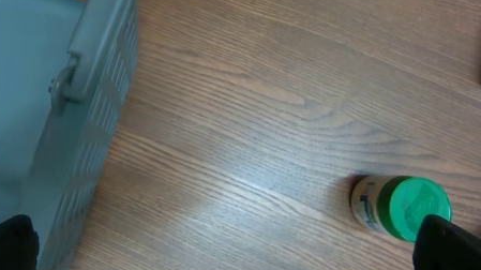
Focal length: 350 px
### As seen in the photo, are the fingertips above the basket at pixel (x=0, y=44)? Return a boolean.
False

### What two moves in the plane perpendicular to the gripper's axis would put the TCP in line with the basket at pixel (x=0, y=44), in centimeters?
Left 24.9 centimeters; down 3.6 centimeters

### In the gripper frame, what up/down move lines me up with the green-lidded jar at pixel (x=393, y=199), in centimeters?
Down 12.1 centimeters

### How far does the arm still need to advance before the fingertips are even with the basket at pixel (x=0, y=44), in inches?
13.2 inches

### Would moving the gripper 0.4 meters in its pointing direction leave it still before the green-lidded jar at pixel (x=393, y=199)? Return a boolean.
False

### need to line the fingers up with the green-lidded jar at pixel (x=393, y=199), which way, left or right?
Right

